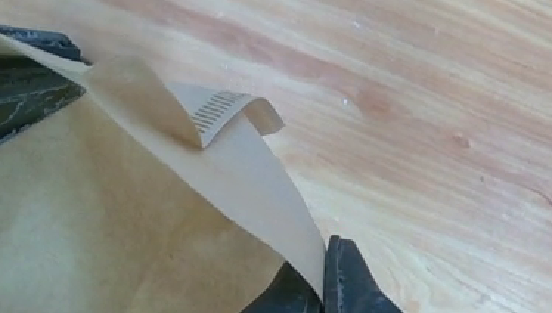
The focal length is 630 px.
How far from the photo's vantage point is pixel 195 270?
0.161 meters

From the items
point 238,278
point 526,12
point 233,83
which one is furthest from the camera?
point 233,83

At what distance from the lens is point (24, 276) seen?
17.5 cm

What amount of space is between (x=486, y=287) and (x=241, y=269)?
7.99 inches

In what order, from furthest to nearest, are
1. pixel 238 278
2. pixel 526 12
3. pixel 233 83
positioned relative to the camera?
pixel 233 83 → pixel 526 12 → pixel 238 278

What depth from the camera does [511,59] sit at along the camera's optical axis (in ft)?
1.026

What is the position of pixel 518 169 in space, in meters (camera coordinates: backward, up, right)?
(-0.313, -0.006, 0.124)

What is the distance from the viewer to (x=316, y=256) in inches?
4.96

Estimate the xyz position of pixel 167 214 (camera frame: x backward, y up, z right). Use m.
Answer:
(-0.163, -0.015, -0.027)

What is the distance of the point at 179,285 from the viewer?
163 mm

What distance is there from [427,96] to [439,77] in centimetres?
1.1

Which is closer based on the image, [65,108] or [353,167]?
[65,108]

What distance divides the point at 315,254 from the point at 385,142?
21.1 cm

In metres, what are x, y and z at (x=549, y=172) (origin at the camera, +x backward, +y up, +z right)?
(-0.309, -0.008, 0.138)

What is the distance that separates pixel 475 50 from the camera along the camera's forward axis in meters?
0.317

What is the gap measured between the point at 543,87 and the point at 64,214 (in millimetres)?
241

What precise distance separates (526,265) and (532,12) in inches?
5.02

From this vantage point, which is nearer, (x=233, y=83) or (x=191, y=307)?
(x=191, y=307)

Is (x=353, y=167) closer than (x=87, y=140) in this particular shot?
No

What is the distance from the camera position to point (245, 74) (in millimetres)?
347

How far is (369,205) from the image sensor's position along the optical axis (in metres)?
0.332

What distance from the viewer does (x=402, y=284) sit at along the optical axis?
1.076 ft
